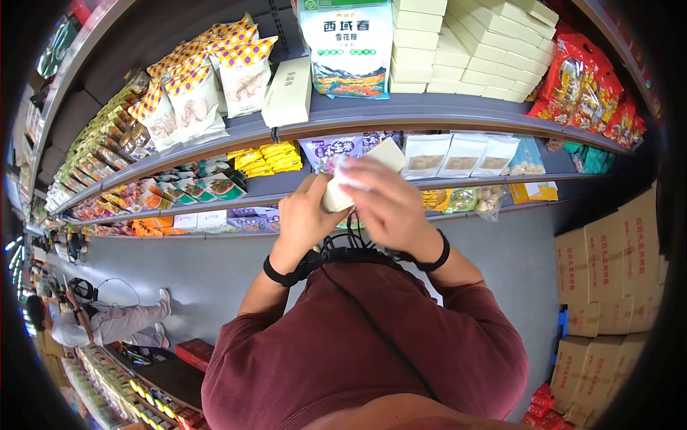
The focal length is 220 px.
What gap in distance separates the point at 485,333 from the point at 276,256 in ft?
1.087

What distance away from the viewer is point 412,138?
72.3 cm

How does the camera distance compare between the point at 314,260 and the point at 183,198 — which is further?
the point at 183,198

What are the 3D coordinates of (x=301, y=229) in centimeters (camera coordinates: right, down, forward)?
(-5.7, 3.6, 32.8)

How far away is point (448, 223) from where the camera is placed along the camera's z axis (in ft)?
4.056

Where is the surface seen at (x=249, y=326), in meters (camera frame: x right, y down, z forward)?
(-0.148, 0.199, 0.301)

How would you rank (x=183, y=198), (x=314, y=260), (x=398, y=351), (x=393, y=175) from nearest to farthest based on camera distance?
(x=398, y=351) < (x=393, y=175) < (x=314, y=260) < (x=183, y=198)

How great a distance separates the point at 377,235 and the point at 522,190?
1.878m

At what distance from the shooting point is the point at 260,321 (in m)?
0.317

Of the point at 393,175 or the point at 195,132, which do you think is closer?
the point at 393,175

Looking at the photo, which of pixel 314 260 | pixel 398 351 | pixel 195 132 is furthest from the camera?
pixel 195 132

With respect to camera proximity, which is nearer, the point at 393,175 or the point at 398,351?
the point at 398,351

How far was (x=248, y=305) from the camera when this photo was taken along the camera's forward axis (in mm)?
358

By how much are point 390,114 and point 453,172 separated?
54.7cm

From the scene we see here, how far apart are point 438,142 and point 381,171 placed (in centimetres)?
60.8

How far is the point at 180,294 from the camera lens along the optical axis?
5.981ft

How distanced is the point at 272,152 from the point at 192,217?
875mm

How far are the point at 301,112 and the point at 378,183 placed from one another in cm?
27.8

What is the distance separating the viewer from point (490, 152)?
749 millimetres

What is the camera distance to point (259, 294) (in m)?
0.353

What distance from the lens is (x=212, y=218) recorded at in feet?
4.102

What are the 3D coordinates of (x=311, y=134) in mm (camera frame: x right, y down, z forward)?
(-67, -172, 512)

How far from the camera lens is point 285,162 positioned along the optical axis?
89.3cm
